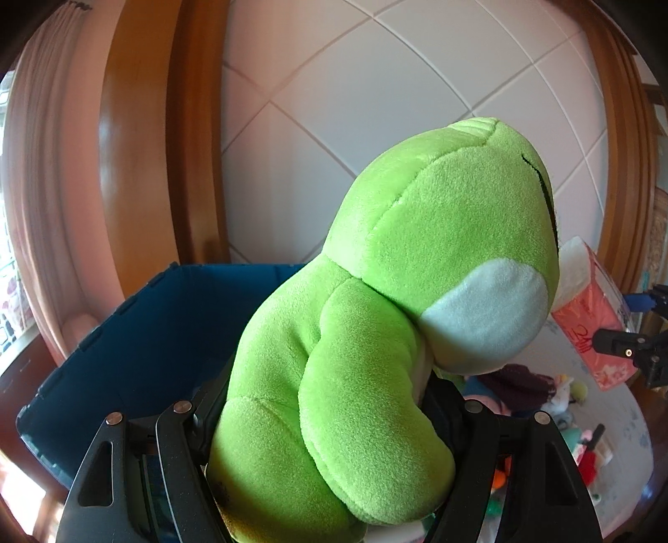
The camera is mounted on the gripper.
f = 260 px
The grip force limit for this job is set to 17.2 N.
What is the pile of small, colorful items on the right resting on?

A light-colored table

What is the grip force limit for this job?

17.2 N

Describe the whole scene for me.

A black gripper holds a large soft toy in the middle of a room, with a blue bin on the left. On the right, a pile of small colorful items and a red and white package sit on a pale surface. Behind them are a white wall with diagonal lines, brown wooden trim and a pink curtain by a window.

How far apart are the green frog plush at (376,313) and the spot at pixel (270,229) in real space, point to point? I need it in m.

The distance of the green frog plush at (376,313) from the spot at pixel (270,229) is about 0.717 m.

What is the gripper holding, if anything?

A green plush toy

